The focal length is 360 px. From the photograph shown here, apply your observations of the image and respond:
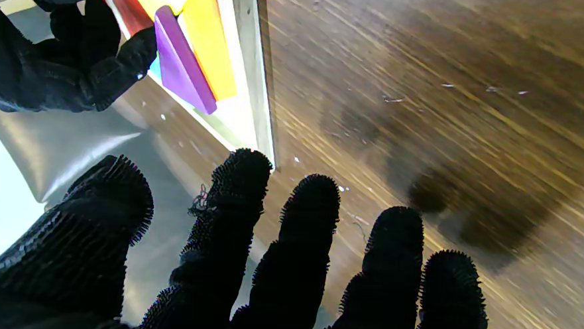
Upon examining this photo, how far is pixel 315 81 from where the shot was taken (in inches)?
5.84

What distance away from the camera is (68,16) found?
21.5cm

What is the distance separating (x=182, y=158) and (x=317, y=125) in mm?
432

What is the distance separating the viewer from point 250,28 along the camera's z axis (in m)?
0.147

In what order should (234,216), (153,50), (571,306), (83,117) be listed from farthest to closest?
(83,117) → (153,50) → (571,306) → (234,216)

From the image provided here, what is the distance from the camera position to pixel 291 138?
20.3 cm

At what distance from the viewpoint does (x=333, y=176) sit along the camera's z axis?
19.4 cm

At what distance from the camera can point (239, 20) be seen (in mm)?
140

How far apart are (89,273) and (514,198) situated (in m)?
0.115

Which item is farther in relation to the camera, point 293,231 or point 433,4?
point 293,231

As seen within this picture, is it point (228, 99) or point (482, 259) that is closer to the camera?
point (482, 259)

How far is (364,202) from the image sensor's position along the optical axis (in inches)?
7.38

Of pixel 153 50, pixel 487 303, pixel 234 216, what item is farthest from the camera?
pixel 153 50

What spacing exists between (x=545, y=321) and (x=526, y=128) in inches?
3.48

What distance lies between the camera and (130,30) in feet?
0.848

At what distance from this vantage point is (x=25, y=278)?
0.059 meters

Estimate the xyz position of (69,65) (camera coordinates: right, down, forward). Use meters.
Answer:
(-0.140, -0.063, 0.211)

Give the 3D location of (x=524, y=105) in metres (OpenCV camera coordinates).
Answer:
(0.055, -0.014, 0.093)

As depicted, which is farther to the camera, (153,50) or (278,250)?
(153,50)

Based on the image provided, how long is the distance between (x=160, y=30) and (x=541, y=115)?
0.173 m

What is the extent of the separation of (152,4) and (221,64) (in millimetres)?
59

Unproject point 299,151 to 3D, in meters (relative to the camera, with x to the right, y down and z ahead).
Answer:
(0.004, -0.007, 0.205)
